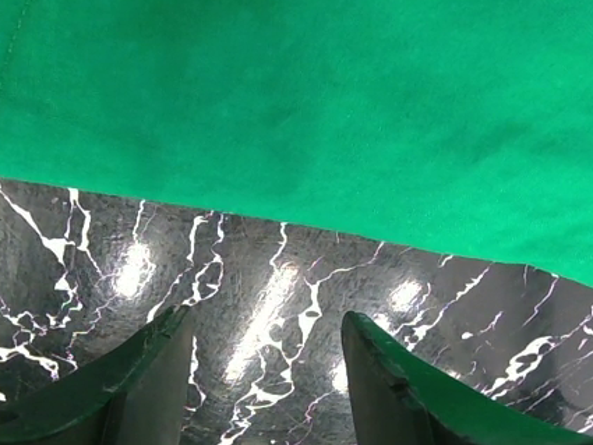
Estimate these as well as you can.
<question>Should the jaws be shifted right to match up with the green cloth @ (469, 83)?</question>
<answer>yes</answer>
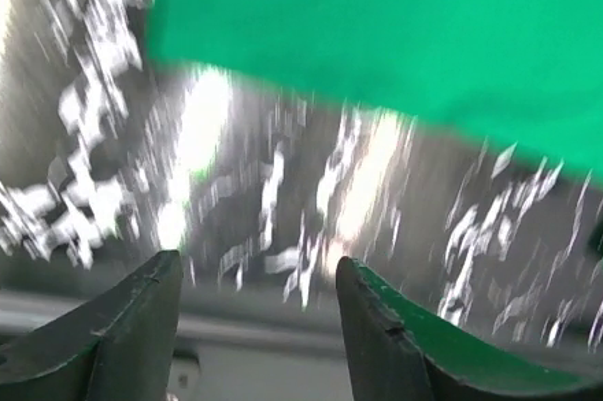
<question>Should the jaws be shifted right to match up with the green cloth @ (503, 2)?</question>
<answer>yes</answer>
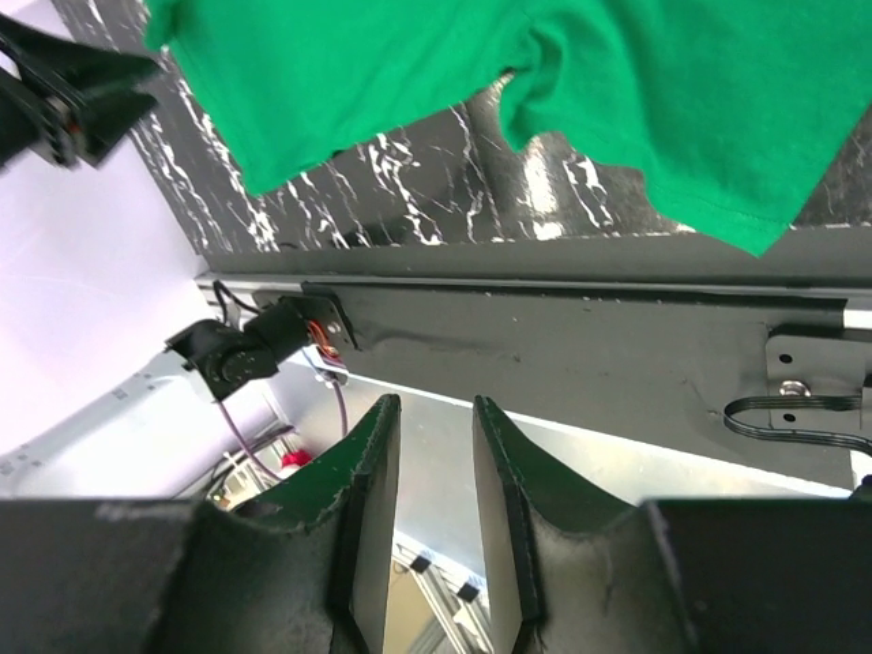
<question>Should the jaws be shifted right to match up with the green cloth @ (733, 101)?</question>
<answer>yes</answer>
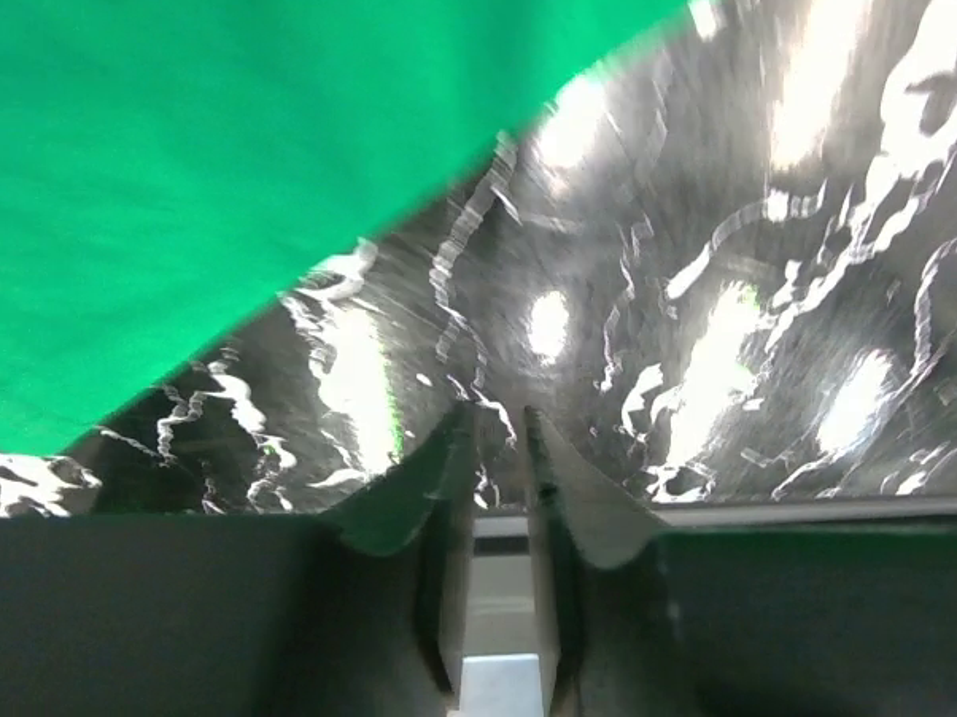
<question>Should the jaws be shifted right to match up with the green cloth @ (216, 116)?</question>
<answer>no</answer>
